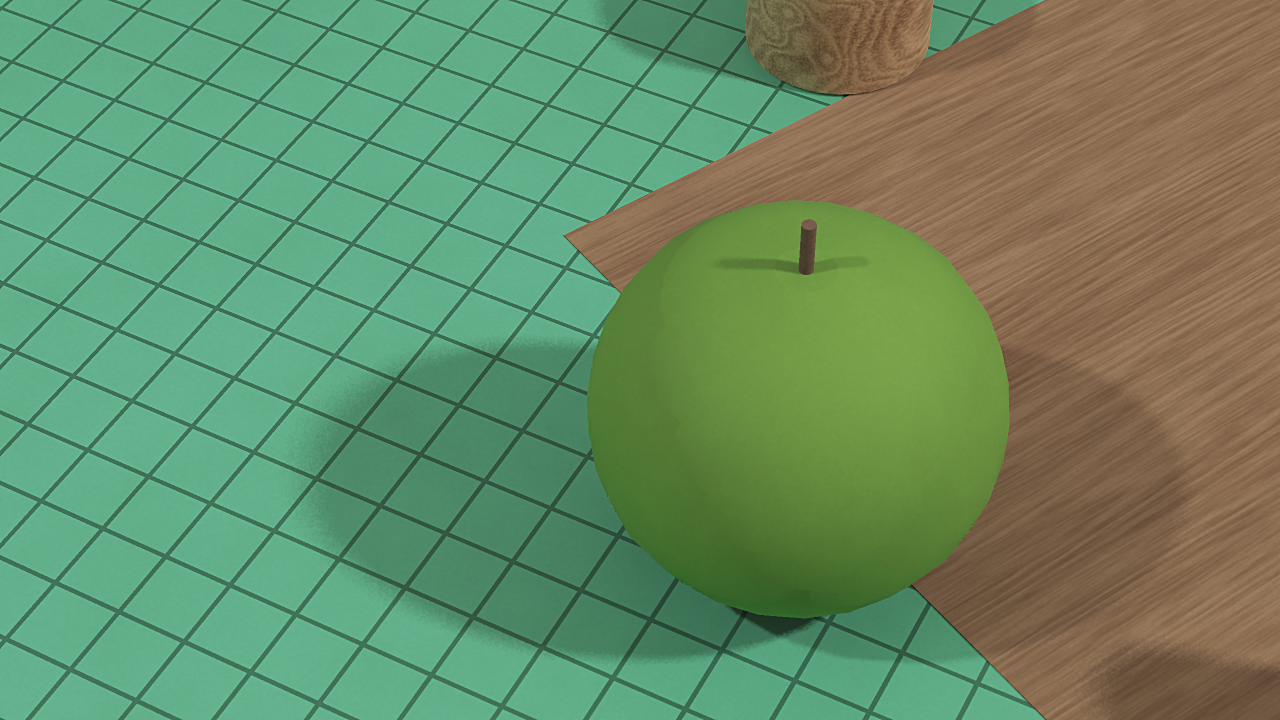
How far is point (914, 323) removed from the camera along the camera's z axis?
379mm

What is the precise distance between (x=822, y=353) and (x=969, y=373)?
2.7 centimetres

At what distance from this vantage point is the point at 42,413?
452 mm

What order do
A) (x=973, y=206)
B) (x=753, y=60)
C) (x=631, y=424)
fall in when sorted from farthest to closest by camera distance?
(x=753, y=60) → (x=973, y=206) → (x=631, y=424)

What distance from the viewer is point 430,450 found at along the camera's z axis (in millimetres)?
445

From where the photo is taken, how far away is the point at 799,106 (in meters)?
0.512

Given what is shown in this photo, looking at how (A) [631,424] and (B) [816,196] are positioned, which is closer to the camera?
(A) [631,424]

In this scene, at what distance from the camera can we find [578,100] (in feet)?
1.687

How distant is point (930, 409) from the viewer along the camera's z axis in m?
0.376

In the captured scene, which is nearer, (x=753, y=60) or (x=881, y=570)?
(x=881, y=570)

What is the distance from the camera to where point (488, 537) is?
430 millimetres

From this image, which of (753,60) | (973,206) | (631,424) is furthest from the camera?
(753,60)

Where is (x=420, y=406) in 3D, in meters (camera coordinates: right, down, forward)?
(-0.042, 0.009, 0.453)

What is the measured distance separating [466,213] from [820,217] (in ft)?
0.385

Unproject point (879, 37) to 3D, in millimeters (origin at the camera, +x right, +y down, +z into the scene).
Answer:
(52, -69, 504)

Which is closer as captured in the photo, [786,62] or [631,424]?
[631,424]

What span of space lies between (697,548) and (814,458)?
0.027m

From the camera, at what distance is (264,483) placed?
0.439m

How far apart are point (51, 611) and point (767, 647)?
0.128 metres

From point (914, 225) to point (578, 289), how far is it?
0.235 ft

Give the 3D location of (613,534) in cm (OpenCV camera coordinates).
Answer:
(-0.5, 3.2, 43.1)

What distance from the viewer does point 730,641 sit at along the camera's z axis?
0.414 m

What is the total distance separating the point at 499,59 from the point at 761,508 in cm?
18.2
